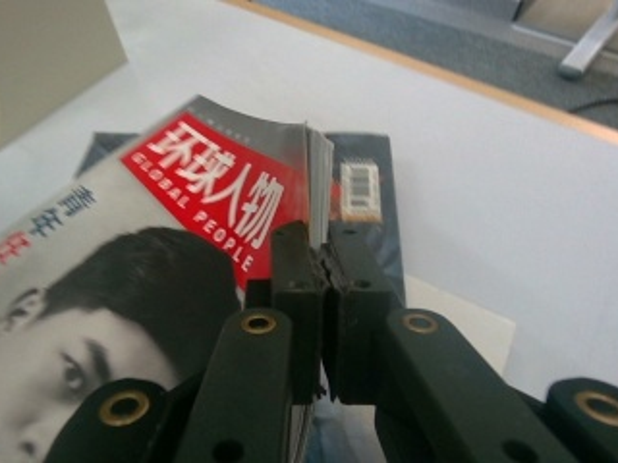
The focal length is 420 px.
The dark book at column 364, row 182 sits 23.1 cm from the camera.
The range offset of the surface at column 221, row 26 beyond the surface at column 66, row 45 is 8.7 cm.
The distance from the camera to the surface at column 333, row 47 is 36.5 cm.
The additional distance from the camera to the surface at column 456, row 24, beyond the surface at column 574, row 301, is 135.0 cm.
The real-world distance between the dark book at column 364, row 182 and the surface at column 456, row 24 is approximately 161.2 cm.
